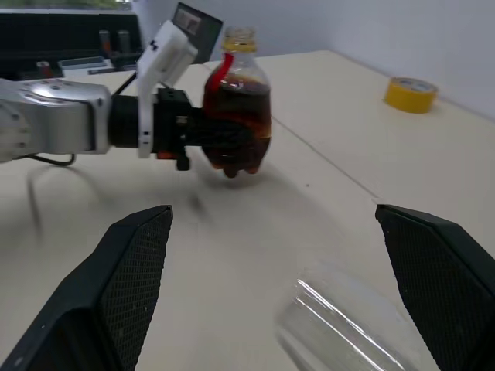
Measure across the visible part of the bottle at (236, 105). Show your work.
Physical span ≈ 15.2 cm
Opposite edges: (236, 175), (238, 28)
Span in the image = √((238 - 236)² + (175 - 28)²) = 147 px
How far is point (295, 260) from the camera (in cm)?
27.5
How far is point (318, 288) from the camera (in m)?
0.25
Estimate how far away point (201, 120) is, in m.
0.30
